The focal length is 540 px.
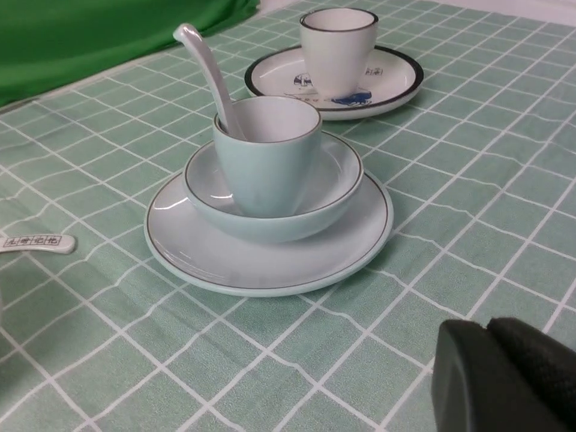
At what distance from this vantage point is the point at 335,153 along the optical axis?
41.3 centimetres

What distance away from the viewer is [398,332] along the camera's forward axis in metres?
0.328

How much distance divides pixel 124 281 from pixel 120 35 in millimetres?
438

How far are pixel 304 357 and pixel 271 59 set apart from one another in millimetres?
420

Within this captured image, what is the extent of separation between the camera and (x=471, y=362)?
0.318 ft

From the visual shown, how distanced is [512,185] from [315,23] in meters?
0.258

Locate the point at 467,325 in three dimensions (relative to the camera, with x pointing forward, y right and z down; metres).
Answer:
(0.111, 0.036, 0.022)

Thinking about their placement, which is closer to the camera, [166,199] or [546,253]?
[546,253]

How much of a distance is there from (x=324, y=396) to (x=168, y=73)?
49.7 cm

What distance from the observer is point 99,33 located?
66.9 cm

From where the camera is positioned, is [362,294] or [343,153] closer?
[362,294]

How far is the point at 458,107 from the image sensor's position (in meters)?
0.569

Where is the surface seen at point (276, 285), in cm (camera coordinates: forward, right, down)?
(34.2, -0.7, 4.4)

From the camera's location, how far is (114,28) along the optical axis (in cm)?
68.3

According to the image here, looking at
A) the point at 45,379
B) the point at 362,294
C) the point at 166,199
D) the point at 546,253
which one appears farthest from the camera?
the point at 166,199

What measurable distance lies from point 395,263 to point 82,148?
1.068 ft

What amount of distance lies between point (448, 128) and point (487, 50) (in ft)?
0.726

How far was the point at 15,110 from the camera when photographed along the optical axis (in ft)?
1.945

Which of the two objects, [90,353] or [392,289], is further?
[392,289]

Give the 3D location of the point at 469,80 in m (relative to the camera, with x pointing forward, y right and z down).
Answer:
(0.624, 0.204, -0.153)

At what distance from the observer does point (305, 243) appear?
0.383 metres

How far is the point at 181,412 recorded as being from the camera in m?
0.286

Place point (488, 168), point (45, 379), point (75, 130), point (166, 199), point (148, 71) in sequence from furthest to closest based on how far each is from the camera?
point (148, 71)
point (75, 130)
point (488, 168)
point (166, 199)
point (45, 379)
